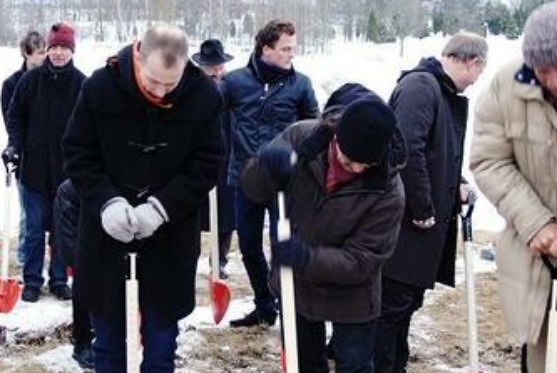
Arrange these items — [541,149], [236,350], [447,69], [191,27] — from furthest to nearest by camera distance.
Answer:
[191,27], [236,350], [447,69], [541,149]

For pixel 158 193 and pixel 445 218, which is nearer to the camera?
pixel 158 193

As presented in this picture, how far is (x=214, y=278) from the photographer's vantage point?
643 centimetres

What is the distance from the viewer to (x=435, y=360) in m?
5.96

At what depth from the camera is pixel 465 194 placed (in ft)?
16.6

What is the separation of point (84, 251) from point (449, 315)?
12.7 feet

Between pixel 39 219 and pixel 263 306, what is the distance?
189 centimetres

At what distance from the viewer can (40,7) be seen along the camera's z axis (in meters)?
65.3

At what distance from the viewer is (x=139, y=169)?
12.6 feet

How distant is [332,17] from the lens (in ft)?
205

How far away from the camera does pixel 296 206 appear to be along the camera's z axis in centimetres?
390

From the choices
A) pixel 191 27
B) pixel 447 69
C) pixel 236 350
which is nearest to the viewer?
pixel 447 69

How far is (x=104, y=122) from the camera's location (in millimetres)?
3803

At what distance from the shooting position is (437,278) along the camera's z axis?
16.7ft

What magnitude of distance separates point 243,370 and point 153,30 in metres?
2.61

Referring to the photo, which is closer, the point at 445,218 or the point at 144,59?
the point at 144,59

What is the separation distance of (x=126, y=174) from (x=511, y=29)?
47665 millimetres

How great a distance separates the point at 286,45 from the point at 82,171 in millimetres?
2369

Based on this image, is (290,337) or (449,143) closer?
(290,337)

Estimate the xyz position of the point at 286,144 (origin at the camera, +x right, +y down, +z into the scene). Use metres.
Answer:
(0.03, -0.18, 3.86)

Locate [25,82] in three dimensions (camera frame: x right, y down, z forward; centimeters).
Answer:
(-191, -79, 661)

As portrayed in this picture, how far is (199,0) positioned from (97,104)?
5260 cm

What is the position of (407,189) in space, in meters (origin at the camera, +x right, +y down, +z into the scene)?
(0.66, 0.02, 4.64)
